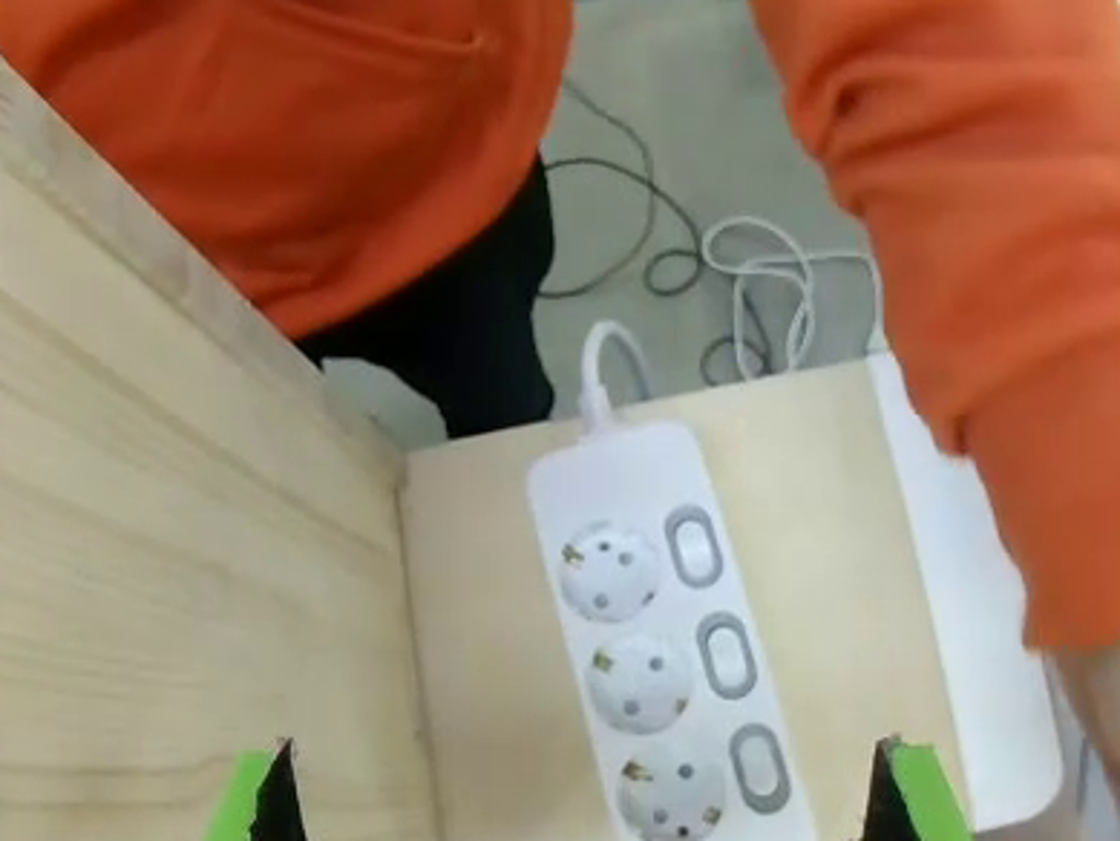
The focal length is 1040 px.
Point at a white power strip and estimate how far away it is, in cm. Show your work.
Position in the image: (680, 698)
Edges: (579, 687), (756, 636)
Size in the image = sqrt((756 - 579)^2 + (687 - 636)^2) = 184 px
Actual size ≈ 6.6 cm
Depth = focal length * actual size / size in the image = 1040 * 6.6 / 184 = 37.3 cm
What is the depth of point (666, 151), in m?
1.555
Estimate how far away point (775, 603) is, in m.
0.404
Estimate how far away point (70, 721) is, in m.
0.177
